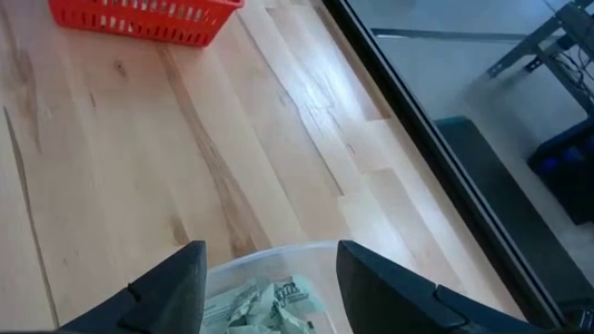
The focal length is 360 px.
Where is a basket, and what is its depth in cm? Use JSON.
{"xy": [185, 21], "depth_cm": 28.8}
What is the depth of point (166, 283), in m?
0.077
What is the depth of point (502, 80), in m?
2.463
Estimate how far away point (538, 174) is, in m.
2.046
